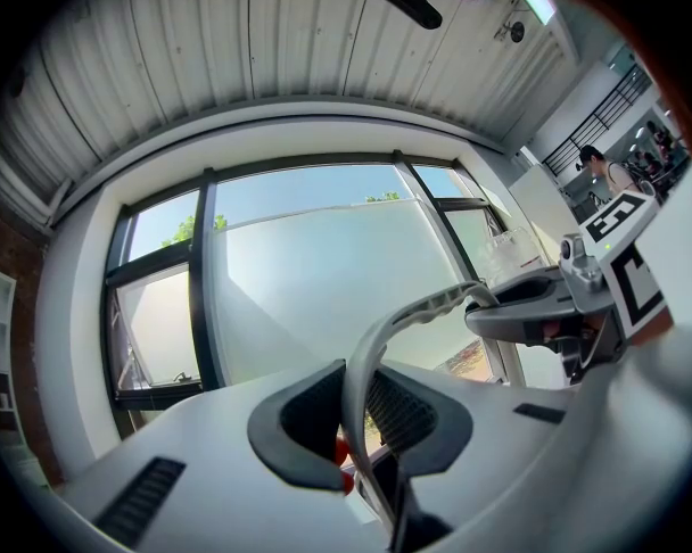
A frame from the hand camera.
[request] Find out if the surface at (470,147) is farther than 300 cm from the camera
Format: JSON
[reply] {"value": false}
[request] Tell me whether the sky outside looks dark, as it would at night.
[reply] No, it's bright.
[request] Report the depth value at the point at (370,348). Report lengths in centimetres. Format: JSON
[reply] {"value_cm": 8.7}
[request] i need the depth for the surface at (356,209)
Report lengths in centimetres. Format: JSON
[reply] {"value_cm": 118.6}
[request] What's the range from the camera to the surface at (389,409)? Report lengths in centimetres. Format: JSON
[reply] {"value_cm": 7.3}
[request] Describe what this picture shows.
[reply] A wide-angle view shows gripper jaws around a curved grey piece in front of large framed windows, with a ridged ceiling above and a person in the background at the right.
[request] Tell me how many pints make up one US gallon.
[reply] 8 pints
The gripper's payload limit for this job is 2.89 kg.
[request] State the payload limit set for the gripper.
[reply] The payload limit is 2.89 kg.
